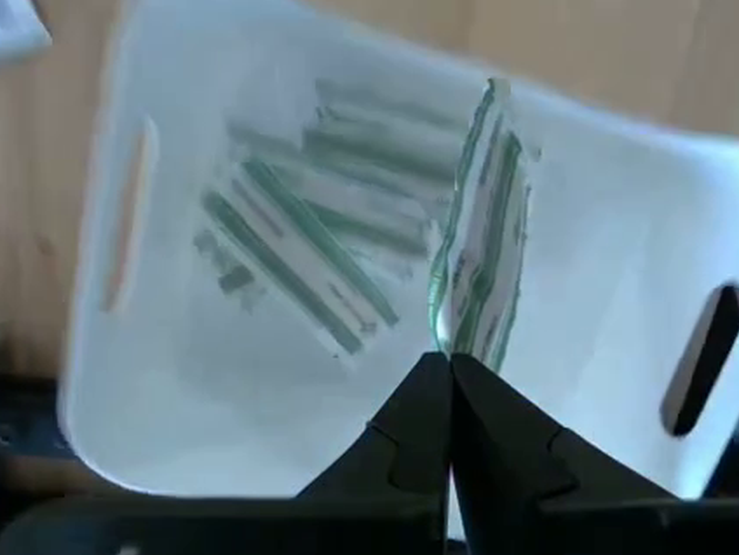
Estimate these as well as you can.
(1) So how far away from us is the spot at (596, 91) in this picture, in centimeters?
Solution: about 21.8 cm
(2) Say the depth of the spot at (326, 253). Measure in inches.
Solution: about 9.0 in
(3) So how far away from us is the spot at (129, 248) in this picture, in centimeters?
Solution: about 22.1 cm
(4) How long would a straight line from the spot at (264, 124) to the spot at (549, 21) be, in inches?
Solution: about 4.5 in
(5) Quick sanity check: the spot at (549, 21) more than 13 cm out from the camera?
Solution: yes
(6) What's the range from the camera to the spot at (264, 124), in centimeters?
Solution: about 21.3 cm
